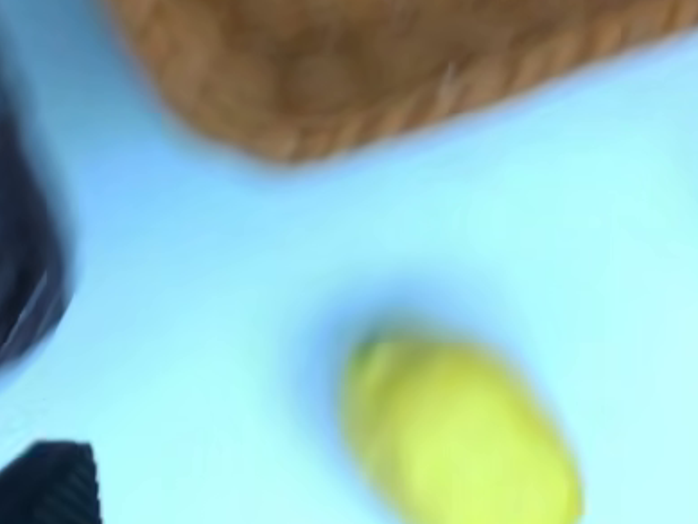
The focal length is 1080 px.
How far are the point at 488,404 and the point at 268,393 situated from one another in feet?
0.271

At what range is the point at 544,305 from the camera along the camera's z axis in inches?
14.74

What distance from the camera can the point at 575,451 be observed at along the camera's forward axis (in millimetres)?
383

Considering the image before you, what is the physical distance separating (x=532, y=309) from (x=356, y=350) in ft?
0.210

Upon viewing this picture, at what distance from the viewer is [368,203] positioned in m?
0.358

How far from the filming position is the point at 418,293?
365 millimetres

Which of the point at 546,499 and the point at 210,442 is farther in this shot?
the point at 210,442

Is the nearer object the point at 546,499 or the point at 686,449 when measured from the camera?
the point at 546,499

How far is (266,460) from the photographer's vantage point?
14.20 inches

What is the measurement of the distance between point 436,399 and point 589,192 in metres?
0.107

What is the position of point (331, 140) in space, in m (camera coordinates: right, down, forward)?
(-0.004, -0.030, 0.267)

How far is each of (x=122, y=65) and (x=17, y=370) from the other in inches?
3.89

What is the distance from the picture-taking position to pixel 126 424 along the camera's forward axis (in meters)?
0.350

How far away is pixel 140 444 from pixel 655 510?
182mm

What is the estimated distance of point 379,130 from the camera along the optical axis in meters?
0.269

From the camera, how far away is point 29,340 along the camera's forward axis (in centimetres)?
24.6

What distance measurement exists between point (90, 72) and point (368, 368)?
0.124 m

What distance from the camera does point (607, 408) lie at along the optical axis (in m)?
0.383

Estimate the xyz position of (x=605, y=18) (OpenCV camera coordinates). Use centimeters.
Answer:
(6.7, -6.4, 28.1)

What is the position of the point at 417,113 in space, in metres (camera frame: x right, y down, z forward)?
(0.017, -0.037, 0.270)
